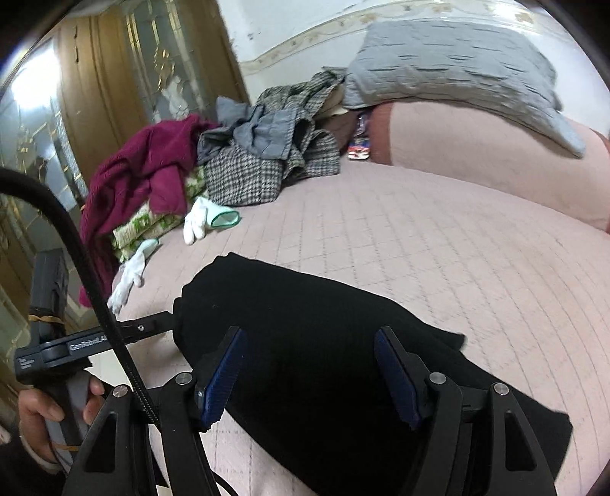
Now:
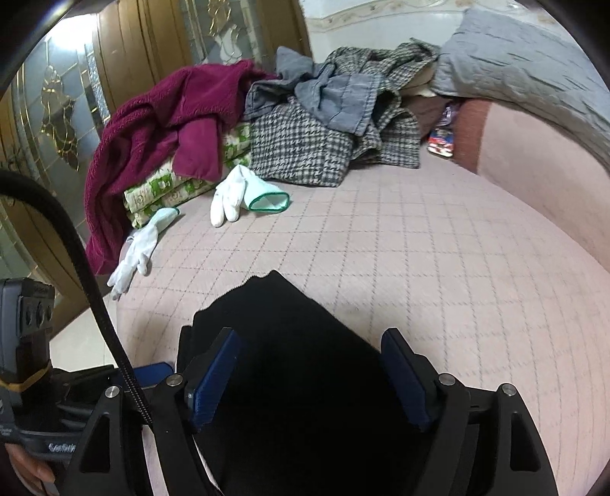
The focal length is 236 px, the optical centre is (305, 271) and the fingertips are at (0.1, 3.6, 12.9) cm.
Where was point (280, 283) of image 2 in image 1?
[236, 257]
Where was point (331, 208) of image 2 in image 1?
[270, 215]
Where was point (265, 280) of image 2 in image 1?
[227, 258]
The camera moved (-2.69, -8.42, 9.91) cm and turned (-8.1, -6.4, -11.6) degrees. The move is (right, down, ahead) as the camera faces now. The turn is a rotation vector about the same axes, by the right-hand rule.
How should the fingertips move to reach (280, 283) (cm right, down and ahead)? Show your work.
Match in image 1: (236, 257)
Lens distortion: small
With the camera's turn undone = (236, 257) rotated by (8.1, 6.4, 11.6) degrees = (270, 213)
Disparity in y = 213 - 283 = -70 px
Pixels from centre = 213 - 271 = -58 px
Depth = (focal length · move down - pixels from centre · move ahead) / disparity = (236 · (-8.42) - (-58) · 9.91) / (-70) = (-1987.12 - (-574.78)) / (-70) = -1412.34 / (-70) = 20.2 cm
Right of the camera = (x - centre x) · depth / focal length = (280 - 305) · 20.2 / 236 = -2.1 cm
Down from the camera = (y - centre y) · depth / focal length = (283 - 271) · 20.2 / 236 = 1.0 cm
Offset = (right, down, depth) - fingertips = (-2.1, 1.0, 20.2) - (0.1, 3.6, 12.9) = (-2.2, -2.6, 7.3) cm
If I closed now, would that point be between the fingertips? no
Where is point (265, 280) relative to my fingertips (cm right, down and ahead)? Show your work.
Match in image 1: (227, 258)
Lens distortion: small
With the camera's turn undone = (227, 258) rotated by (8.1, 6.4, 11.6) degrees = (261, 212)
Disparity in y = 212 - 280 = -68 px
Pixels from centre = 212 - 271 = -59 px
Depth = (focal length · move down - pixels from centre · move ahead) / disparity = (236 · (-8.42) - (-59) · 9.91) / (-68) = (-1987.12 - (-584.69)) / (-68) = -1402.43 / (-68) = 20.6 cm
Right of the camera = (x - centre x) · depth / focal length = (265 - 305) · 20.6 / 236 = -3.5 cm
Down from the camera = (y - centre y) · depth / focal length = (280 - 271) · 20.6 / 236 = 0.8 cm
Offset = (right, down, depth) - fingertips = (-3.5, 0.8, 20.6) - (0.1, 3.6, 12.9) = (-3.6, -2.8, 7.7) cm
If I closed now, would that point be between the fingertips? no
